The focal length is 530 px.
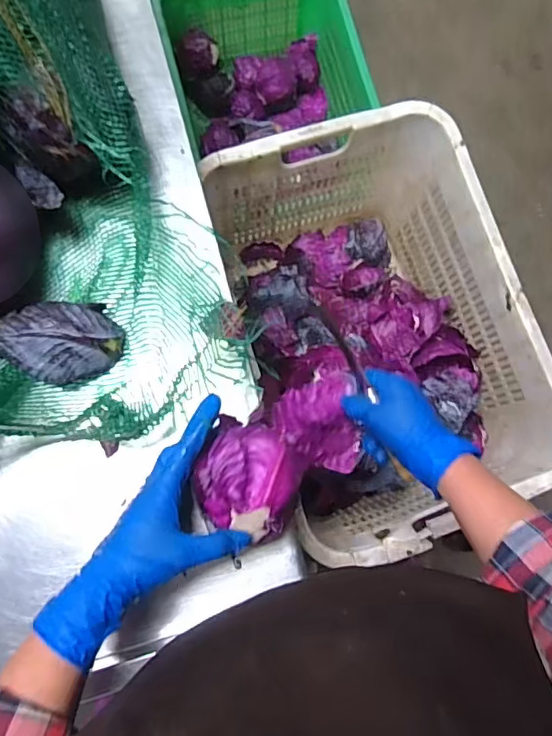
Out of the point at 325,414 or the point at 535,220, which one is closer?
the point at 325,414

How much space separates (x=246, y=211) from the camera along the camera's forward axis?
0.928 metres

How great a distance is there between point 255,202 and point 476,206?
0.351 m

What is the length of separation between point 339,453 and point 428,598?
248mm

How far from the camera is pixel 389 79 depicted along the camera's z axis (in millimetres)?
1461

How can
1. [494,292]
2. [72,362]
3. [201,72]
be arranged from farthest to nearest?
[201,72]
[494,292]
[72,362]

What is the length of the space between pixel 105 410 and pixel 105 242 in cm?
18.2

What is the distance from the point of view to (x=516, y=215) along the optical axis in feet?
4.518

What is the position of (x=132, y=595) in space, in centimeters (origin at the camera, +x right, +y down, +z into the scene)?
(-10.4, 16.6, 38.8)

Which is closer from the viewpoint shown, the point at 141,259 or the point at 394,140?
the point at 141,259

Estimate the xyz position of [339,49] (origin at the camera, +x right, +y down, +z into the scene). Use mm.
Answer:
(148, -743, 1247)

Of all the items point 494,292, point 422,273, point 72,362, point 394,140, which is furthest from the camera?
point 422,273

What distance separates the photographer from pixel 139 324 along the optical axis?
0.520 metres

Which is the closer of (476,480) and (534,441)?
(476,480)

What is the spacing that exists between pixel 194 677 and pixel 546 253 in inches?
56.07

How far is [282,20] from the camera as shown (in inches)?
51.85

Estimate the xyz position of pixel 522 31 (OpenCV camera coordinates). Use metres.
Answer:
(0.703, -0.961, 1.521)

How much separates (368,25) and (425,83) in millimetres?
216

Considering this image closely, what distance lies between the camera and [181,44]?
1.256m

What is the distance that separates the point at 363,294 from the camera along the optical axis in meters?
1.019

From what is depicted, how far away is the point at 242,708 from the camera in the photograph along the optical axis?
23.5cm

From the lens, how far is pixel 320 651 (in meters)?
0.259

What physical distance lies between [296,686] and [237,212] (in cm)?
80.4
